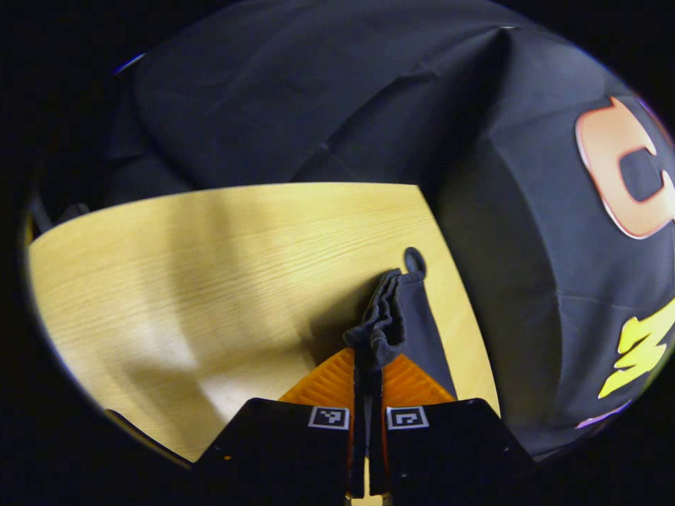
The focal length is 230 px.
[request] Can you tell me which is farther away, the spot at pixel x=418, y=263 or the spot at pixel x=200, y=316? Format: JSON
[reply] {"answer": "spot at pixel x=418, y=263"}
